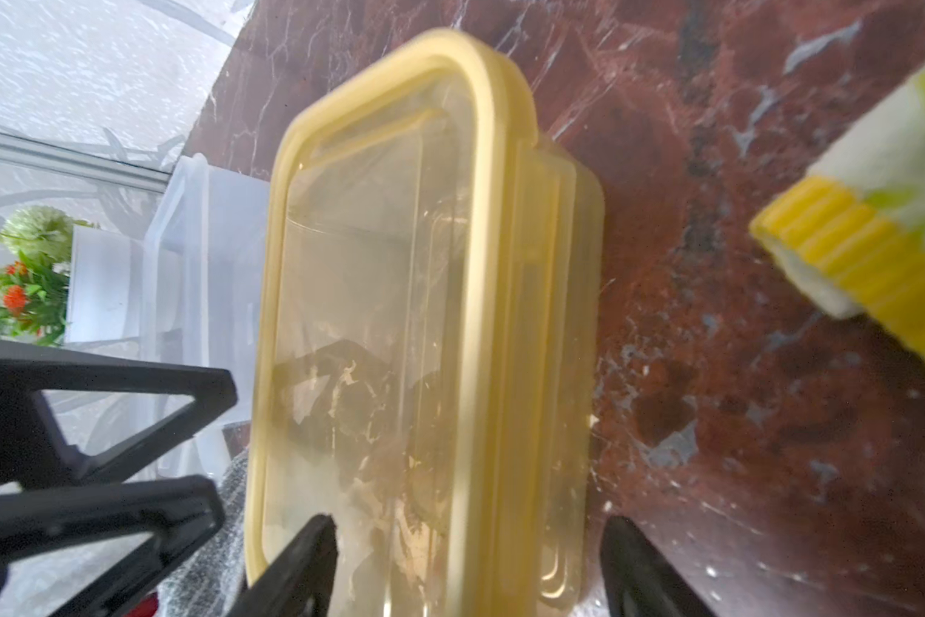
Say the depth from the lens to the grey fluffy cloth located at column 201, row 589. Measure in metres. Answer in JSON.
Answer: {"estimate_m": 0.225}
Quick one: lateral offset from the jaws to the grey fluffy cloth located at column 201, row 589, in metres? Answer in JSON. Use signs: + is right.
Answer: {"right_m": -0.146}
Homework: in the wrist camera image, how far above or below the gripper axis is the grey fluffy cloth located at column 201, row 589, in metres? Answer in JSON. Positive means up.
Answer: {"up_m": -0.146}
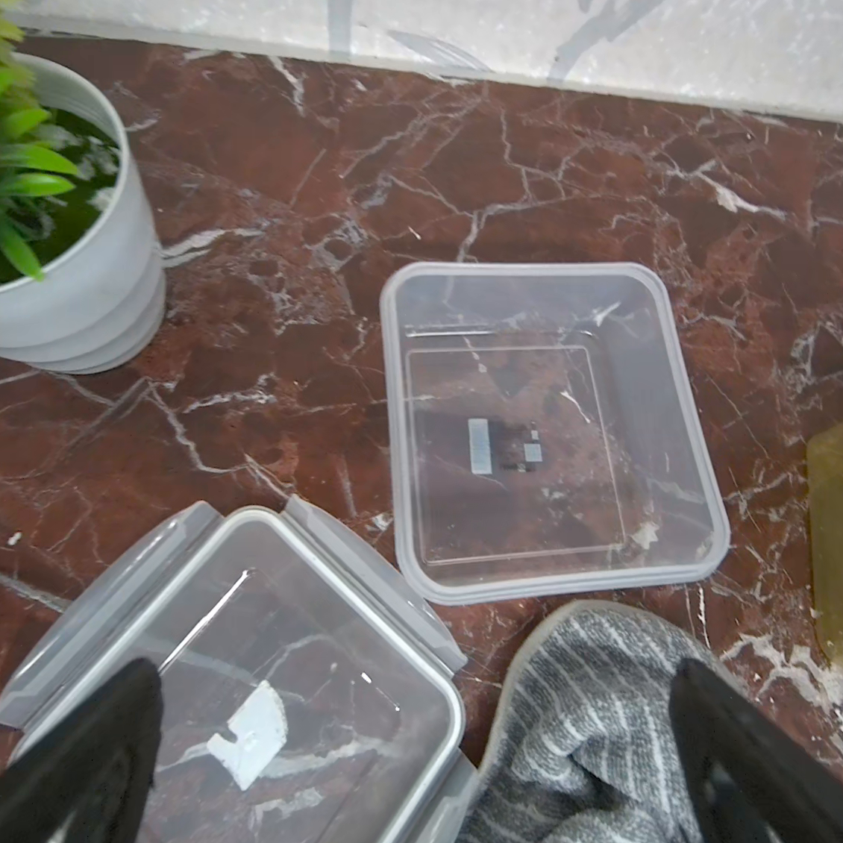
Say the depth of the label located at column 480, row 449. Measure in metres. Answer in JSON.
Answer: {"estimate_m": 0.331}
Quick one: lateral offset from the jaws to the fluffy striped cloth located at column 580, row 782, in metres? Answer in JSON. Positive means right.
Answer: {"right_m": 0.077}
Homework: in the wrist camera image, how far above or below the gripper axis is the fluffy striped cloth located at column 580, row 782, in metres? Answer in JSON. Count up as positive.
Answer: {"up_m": -0.171}
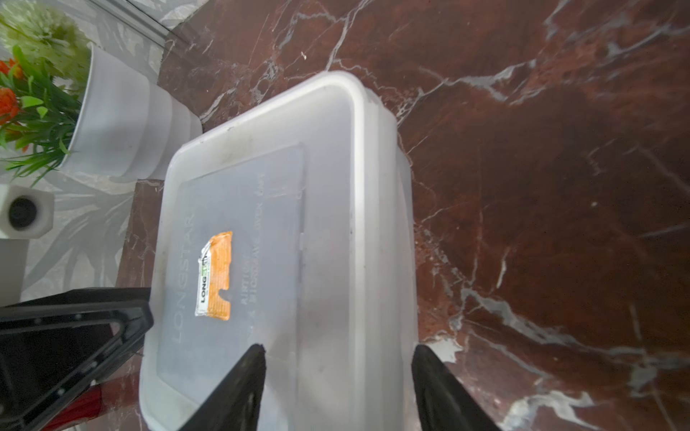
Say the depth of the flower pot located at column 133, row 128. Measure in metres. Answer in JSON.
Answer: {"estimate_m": 0.255}
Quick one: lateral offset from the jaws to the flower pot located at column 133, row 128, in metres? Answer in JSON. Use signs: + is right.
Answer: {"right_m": -0.216}
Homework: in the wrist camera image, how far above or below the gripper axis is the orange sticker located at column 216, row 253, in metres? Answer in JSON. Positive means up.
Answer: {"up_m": 0.010}
